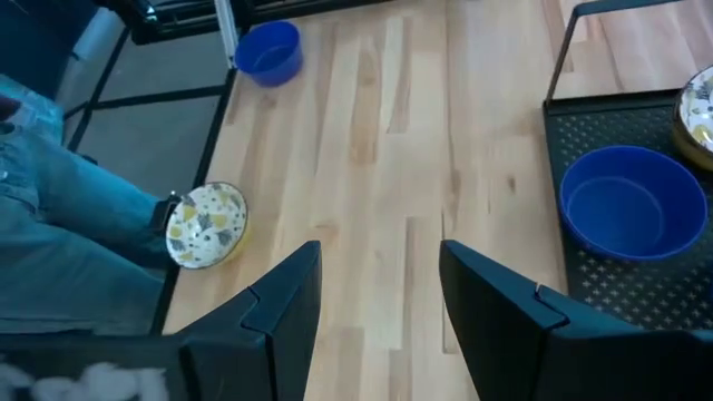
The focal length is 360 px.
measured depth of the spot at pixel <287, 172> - 53.6 centimetres
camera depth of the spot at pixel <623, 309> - 35.6 centimetres
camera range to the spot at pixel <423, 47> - 57.3 centimetres
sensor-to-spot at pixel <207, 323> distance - 6.0 centimetres
